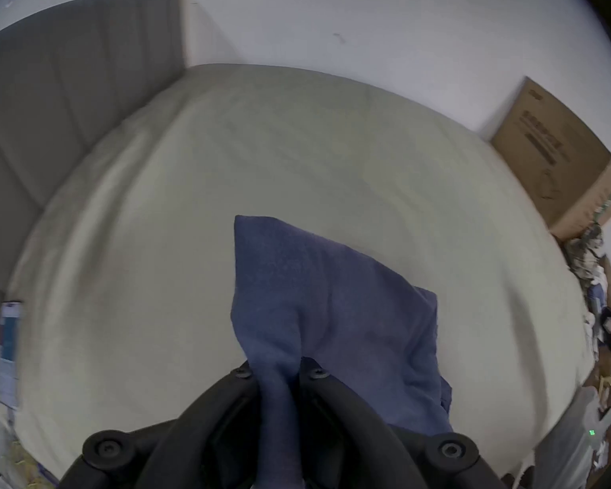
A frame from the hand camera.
Which one is closer to the lens, the spot at pixel 161,233 or the spot at pixel 103,325, in this image?
Answer: The spot at pixel 103,325 is closer to the camera.
What's the camera's distance to the spot at pixel 199,180?
Answer: The camera is 28.7cm from the spot at pixel 199,180.
I need the actual distance from the spot at pixel 171,159 to the spot at pixel 161,233, not the on-screen one.
Answer: It's about 15.1cm.
The spot at pixel 473,190 — depth?
Answer: Maybe 45.6cm.
Taking 50cm as the threshold, is the spot at pixel 171,159 beyond it from the camera? Return a boolean.
Answer: False
Tell me the distance between the spot at pixel 205,229 and the spot at pixel 199,180.
Answer: Around 9.0cm, point to point.
From where the camera sits, does the spot at pixel 205,229 lie nearer than the spot at pixel 163,320? Return a boolean.
Answer: False
